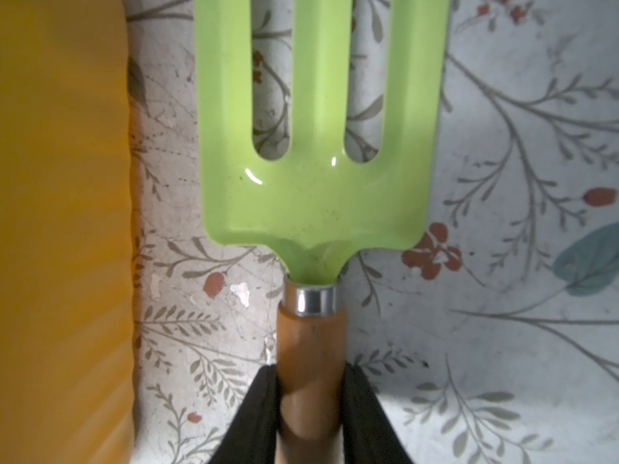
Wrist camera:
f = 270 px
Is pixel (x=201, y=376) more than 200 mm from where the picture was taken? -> Nope
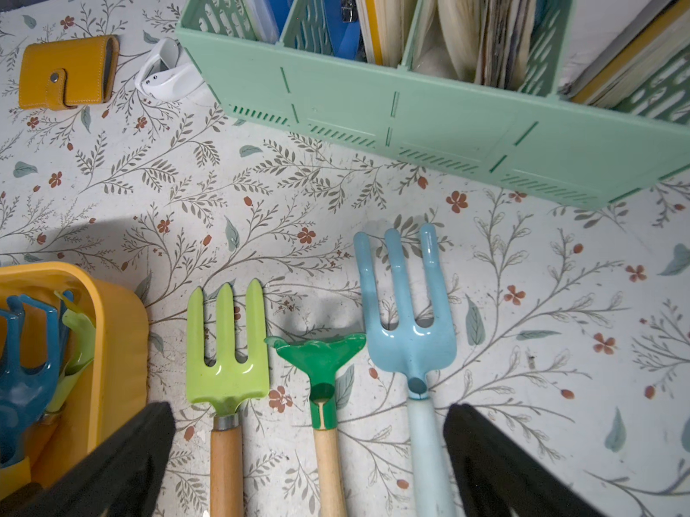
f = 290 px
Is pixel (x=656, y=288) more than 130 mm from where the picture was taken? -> Yep
